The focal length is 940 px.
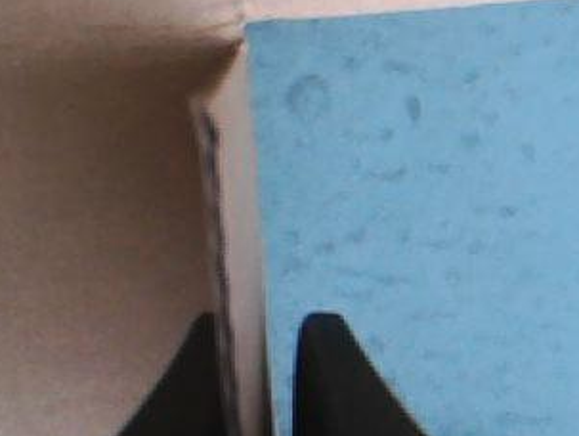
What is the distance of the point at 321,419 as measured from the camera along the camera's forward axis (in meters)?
0.095

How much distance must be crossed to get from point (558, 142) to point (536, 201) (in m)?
0.014

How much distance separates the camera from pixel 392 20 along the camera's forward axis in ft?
0.615

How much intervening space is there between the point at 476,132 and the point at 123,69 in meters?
0.077

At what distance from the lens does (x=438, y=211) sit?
0.202 meters

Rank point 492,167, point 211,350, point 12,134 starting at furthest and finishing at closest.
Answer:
1. point 492,167
2. point 12,134
3. point 211,350

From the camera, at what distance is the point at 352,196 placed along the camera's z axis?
0.636ft

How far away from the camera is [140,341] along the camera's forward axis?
185 millimetres

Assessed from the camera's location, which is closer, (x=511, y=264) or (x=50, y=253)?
(x=50, y=253)

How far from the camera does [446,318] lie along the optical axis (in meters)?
0.209

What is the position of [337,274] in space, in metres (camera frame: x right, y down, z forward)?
(0.010, 0.012, 0.197)

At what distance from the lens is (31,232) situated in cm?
17.2

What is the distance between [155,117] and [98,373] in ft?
0.166

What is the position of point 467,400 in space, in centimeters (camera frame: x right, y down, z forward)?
(3.9, 4.0, 21.7)

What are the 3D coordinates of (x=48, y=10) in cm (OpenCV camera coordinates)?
(-4.3, -3.7, 16.3)

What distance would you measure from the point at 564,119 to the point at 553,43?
17mm

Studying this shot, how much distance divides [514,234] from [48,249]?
3.95 inches

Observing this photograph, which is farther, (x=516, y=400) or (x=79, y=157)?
(x=516, y=400)

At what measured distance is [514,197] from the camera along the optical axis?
20.8 centimetres

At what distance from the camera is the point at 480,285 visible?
0.690 feet

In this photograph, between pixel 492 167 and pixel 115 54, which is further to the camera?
pixel 492 167

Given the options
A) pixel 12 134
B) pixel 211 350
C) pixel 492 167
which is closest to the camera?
pixel 211 350

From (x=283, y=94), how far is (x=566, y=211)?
7.3cm
